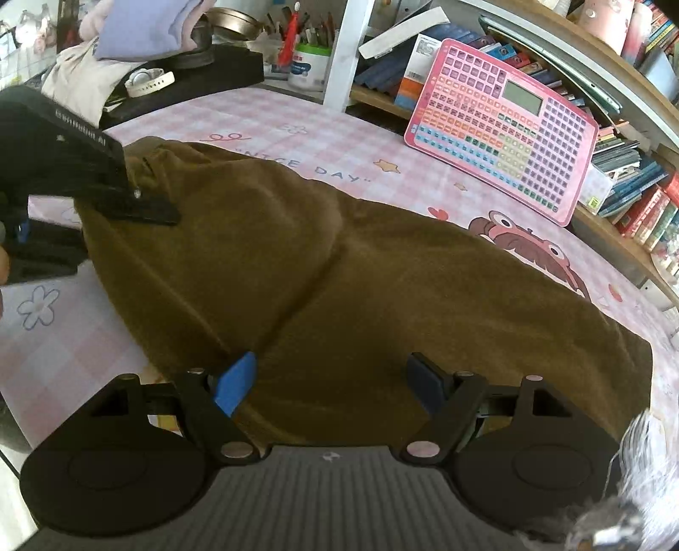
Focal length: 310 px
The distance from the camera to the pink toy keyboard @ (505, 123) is 0.400 metres.
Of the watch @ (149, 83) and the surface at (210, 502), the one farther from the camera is the watch @ (149, 83).
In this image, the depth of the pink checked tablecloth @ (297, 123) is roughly 0.423 metres.
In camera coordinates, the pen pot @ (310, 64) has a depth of 0.529 metres.
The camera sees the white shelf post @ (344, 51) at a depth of 0.436 metres.
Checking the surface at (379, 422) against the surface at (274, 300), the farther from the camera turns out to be the surface at (274, 300).
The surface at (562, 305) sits 0.224 metres from the camera.
